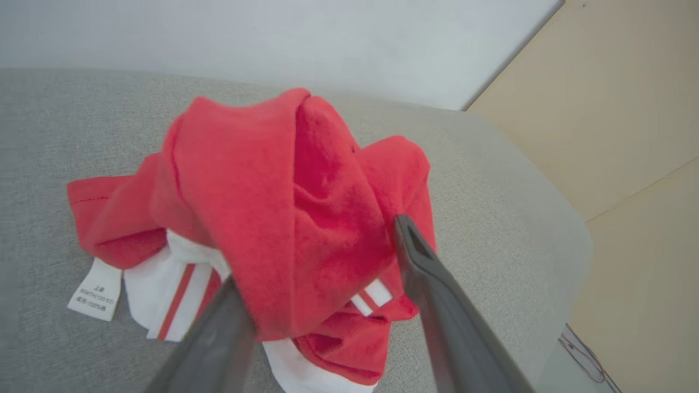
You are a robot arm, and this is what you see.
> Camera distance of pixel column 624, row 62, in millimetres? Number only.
566
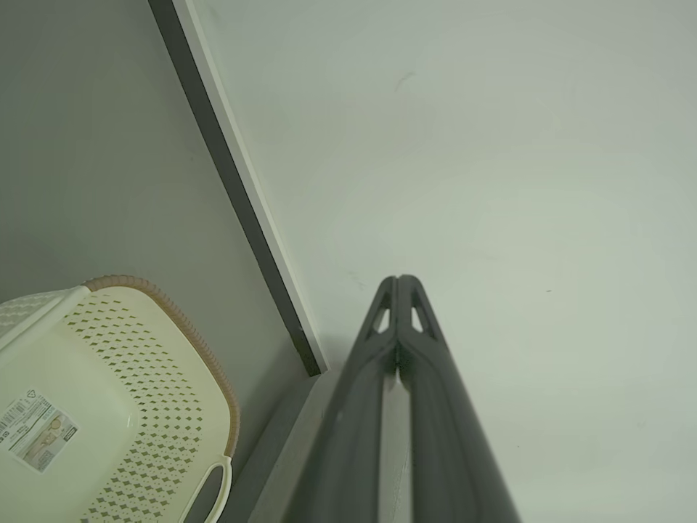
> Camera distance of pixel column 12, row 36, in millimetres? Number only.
379
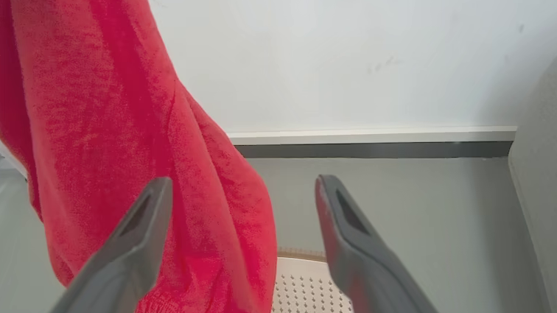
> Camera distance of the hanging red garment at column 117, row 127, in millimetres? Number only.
129
